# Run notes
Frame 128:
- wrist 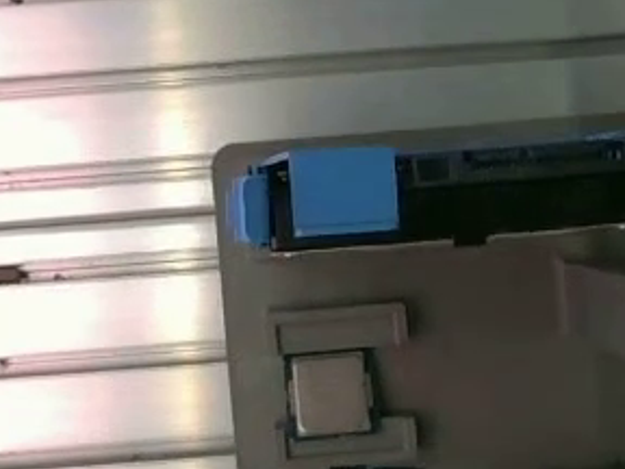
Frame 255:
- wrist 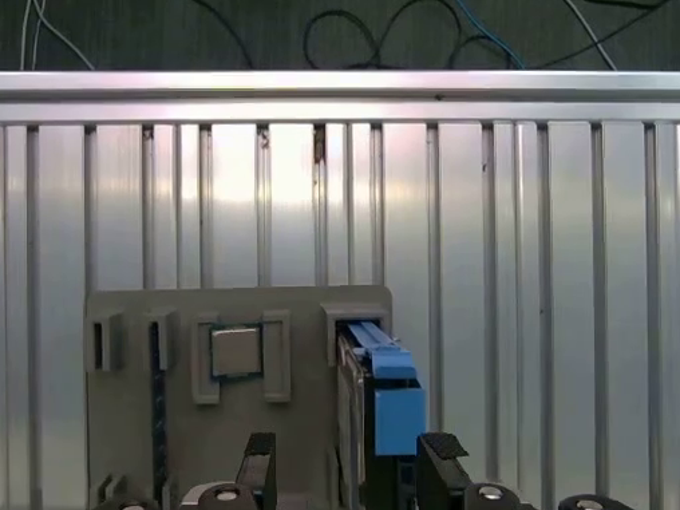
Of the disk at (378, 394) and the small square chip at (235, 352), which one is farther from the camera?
The small square chip

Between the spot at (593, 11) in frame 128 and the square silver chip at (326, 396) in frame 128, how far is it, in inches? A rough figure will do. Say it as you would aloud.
Eight inches

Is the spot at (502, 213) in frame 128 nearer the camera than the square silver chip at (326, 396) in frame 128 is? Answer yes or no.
Yes

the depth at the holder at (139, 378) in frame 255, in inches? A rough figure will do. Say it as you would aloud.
Fourteen inches

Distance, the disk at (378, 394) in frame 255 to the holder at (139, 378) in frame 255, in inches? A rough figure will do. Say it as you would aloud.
Eight inches

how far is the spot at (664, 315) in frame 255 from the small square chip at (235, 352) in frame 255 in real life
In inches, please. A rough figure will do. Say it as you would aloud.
Twelve inches

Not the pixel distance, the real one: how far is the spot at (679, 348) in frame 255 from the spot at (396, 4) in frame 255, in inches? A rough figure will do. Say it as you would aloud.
Forty-two inches

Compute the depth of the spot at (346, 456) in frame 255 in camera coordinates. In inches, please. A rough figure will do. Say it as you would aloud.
Eleven inches

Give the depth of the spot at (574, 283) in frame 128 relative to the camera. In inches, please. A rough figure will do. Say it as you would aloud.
Fourteen inches

